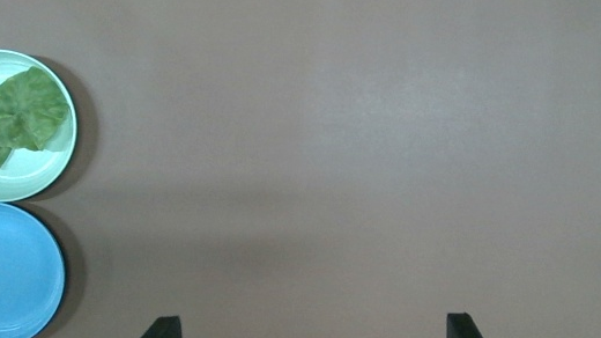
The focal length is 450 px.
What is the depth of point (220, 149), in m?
0.612
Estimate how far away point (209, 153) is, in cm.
61.2
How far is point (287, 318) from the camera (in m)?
0.622
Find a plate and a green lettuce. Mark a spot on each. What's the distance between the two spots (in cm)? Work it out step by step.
Plate: at (28, 171), depth ~ 59.5 cm
Green lettuce: at (28, 105), depth ~ 58.3 cm
Offset in the image plane ~ 8.8 cm
Depth offset = 59.5 - 58.3 = 1.2 cm
Total distance = sqrt(offset in the image plane**2 + depth offset**2) = sqrt(8.8**2 + 1.2**2) = 8.9 cm
